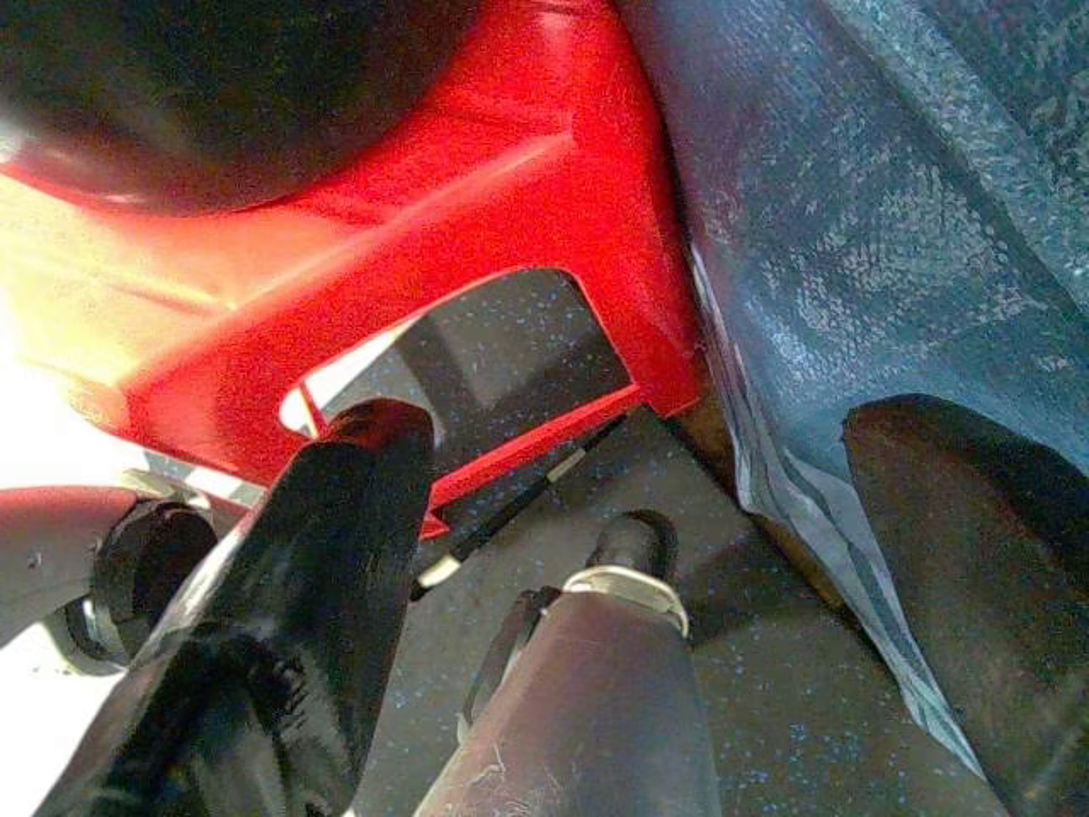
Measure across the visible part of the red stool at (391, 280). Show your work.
Physical span: about 26.4 cm
Endpoints: (73, 399), (666, 178)
Span in the image = sqrt((666 - 73)^2 + (399 - 178)^2) = 633 px
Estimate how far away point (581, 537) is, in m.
0.654
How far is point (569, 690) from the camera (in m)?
0.191
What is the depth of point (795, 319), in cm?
23.6
